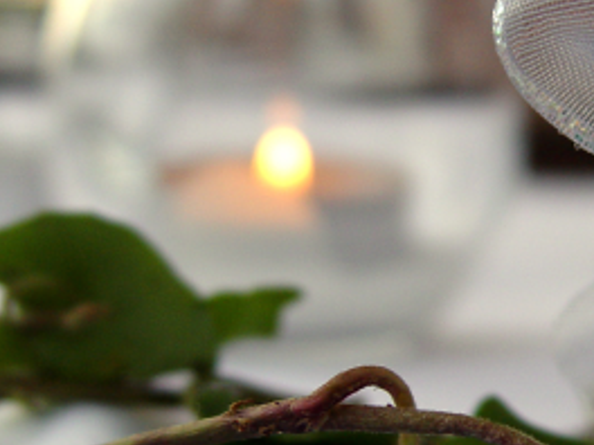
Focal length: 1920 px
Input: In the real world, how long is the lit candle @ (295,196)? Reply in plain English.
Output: 0.037 metres, roughly.
